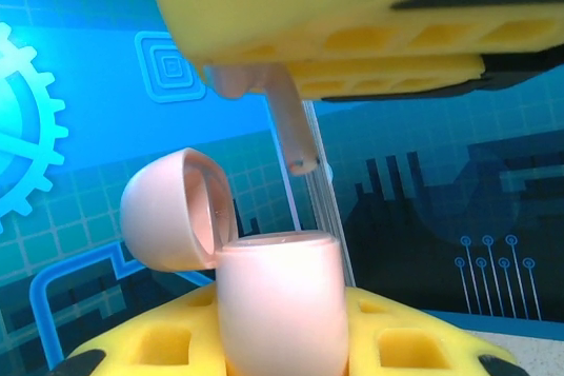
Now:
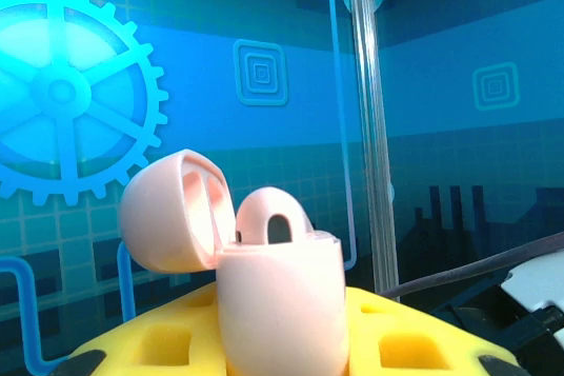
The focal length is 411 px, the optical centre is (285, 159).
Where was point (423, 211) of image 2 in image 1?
[363, 186]
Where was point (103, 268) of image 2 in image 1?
[12, 316]
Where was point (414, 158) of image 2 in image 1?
[346, 134]
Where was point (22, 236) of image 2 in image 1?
out of view
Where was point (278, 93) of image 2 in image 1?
[194, 86]
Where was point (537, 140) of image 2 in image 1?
[461, 98]
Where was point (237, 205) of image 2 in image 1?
hidden
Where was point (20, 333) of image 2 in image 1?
out of view
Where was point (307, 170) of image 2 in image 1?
[239, 163]
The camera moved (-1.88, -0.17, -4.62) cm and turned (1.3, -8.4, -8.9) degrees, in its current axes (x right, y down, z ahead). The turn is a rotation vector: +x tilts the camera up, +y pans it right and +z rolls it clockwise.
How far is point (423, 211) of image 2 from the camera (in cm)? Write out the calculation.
In image 1: (363, 186)
Lens distortion: small
Corrected for the turn = (363, 186) rotated by (-1.3, 8.4, 8.9) degrees = (422, 214)
Disparity in y = 214 - 211 = 3 px, too small to triangulate
Depth ≈ 83.6 cm
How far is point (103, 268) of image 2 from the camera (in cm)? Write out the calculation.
In image 1: (12, 316)
Lens distortion: small
Corrected for the turn = (12, 316) rotated by (-1.3, 8.4, 8.9) degrees = (71, 277)
Disparity in x = 71 - 103 = -32 px
Pixels from centre = 71 - 285 = -214 px
Depth = (focal length · move right - pixels from centre · move ahead) / disparity = (411 · (-1.88) - (-214) · (-4.62)) / (-32) = (-772.68 - 988.68) / (-32) = -1761.36 / (-32) = 55.0 cm
